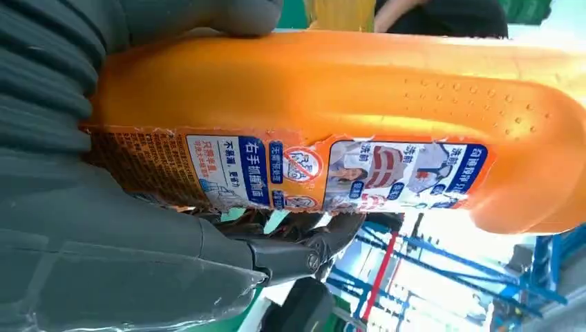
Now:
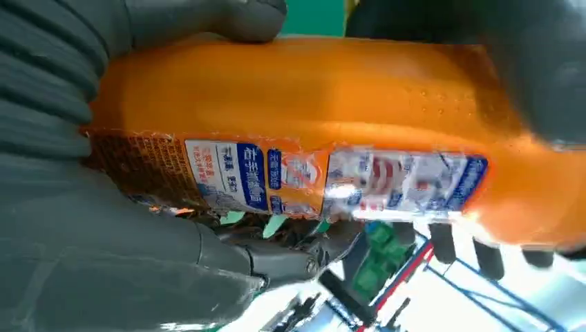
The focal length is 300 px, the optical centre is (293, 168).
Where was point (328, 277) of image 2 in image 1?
hidden
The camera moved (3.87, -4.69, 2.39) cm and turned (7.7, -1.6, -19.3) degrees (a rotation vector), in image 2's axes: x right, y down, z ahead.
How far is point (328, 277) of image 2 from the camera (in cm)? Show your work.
In image 1: hidden, so can't triangulate
Depth by eye ≈ 102.5 cm
